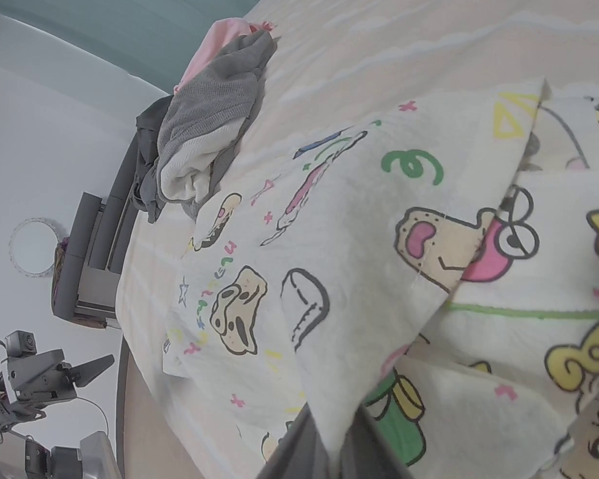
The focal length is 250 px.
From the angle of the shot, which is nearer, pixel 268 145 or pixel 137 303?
pixel 268 145

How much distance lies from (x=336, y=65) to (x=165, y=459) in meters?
1.953

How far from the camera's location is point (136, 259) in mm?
623

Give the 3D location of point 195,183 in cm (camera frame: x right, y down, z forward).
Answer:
(-13.8, -7.5, 32.3)

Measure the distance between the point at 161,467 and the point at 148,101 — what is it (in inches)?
111.25

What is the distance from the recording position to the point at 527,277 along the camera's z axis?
0.068m

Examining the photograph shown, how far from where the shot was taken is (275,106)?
0.299 m

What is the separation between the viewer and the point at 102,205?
1.819 metres

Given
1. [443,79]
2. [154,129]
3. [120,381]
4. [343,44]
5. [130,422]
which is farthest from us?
[120,381]

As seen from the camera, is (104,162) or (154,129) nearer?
(154,129)

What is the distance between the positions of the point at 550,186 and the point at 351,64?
21.5 centimetres

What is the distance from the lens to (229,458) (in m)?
0.167

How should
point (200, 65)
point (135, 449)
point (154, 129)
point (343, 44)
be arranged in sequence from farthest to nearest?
point (135, 449) > point (154, 129) > point (200, 65) > point (343, 44)

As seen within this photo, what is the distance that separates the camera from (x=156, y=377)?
32.2 centimetres

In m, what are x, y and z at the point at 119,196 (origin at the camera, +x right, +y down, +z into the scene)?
(-1.499, -0.380, 1.865)

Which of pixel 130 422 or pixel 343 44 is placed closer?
pixel 343 44

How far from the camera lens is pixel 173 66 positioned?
1.733 metres

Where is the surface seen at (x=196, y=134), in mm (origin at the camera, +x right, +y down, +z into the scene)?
(-137, -139, 313)

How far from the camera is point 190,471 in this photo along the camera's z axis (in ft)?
2.982

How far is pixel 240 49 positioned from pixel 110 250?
6.798ft

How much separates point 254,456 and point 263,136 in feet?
1.062

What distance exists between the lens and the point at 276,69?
35.8cm

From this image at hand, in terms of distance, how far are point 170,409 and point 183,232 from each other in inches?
10.37
